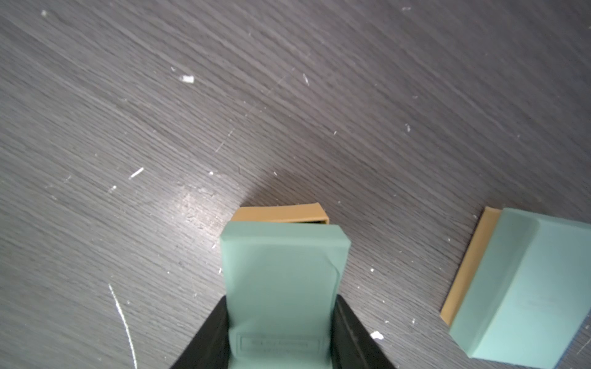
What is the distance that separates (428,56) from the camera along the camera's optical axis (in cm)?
10.6

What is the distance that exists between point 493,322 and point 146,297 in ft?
0.672

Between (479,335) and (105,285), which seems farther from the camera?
(105,285)

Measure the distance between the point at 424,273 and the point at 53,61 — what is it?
0.241 m

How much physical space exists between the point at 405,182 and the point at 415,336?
105 millimetres

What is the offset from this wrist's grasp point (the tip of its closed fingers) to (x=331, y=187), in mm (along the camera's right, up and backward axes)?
(26, 50, -26)

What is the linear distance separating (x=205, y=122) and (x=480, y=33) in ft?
0.486

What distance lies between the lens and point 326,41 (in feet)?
0.344

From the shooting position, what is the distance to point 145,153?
0.384 ft

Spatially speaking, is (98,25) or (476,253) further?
(476,253)

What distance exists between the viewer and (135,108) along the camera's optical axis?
11.2 cm

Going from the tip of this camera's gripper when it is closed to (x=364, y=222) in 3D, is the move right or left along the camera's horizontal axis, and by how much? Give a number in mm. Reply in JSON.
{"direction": "right", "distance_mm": 47}

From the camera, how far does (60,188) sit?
121mm

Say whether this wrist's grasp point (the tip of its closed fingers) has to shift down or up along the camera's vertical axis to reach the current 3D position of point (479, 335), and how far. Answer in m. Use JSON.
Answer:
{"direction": "down", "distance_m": 0.026}

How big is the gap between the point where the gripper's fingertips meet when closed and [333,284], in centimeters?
3.2

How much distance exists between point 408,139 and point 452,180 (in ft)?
0.119

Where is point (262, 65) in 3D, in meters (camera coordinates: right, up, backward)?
(-0.013, 0.058, -0.107)

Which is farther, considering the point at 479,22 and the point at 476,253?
the point at 476,253

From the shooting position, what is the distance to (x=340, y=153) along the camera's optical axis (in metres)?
0.117

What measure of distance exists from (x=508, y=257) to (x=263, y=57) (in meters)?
0.158

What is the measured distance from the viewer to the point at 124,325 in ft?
0.466

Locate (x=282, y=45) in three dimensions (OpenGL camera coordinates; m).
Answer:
(-0.002, 0.067, -0.105)

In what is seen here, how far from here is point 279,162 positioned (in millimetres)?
118

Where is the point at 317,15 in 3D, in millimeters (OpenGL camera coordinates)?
(16, 79, -102)

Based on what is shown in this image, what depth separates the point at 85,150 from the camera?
11.7 cm
